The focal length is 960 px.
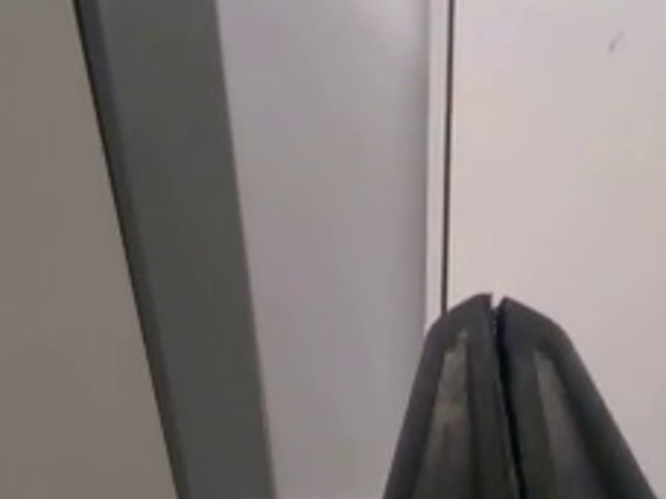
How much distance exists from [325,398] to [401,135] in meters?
0.318

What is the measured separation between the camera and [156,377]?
0.679 m

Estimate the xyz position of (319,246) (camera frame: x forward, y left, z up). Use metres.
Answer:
(0.939, 0.010, 0.001)

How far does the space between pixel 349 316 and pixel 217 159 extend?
0.236 metres

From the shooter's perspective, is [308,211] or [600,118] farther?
[308,211]

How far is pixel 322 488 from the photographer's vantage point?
3.636ft

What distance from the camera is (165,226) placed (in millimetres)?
677

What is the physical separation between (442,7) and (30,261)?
30.8 cm

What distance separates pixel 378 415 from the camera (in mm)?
1043

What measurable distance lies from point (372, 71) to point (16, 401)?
0.399 metres

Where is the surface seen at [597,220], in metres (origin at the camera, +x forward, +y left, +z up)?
(0.578, -0.162, 0.017)

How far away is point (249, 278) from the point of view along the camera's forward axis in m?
0.966

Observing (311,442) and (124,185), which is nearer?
(124,185)

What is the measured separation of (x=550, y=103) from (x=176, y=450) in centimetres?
37.6

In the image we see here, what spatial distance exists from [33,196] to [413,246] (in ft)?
1.349

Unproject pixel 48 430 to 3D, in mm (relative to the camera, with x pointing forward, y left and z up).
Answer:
(711, 208, -135)

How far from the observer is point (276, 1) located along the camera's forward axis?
827mm

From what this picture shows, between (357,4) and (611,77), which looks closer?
(611,77)

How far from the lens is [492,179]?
22.44 inches

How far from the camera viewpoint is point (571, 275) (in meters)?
0.600

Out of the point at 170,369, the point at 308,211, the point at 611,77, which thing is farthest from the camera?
the point at 308,211

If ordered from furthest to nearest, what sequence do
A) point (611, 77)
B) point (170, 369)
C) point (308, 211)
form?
point (308, 211), point (170, 369), point (611, 77)

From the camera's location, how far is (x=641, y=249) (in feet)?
1.922
